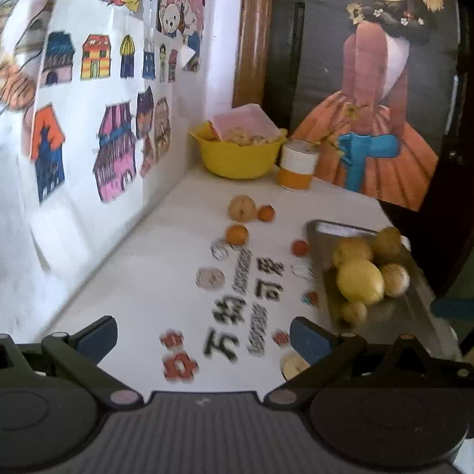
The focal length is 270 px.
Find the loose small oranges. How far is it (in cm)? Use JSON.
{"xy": [237, 234], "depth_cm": 36.8}
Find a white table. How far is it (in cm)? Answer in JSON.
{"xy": [143, 277], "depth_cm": 31.0}
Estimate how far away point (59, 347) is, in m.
0.080
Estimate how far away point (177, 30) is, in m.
0.341
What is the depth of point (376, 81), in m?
0.606
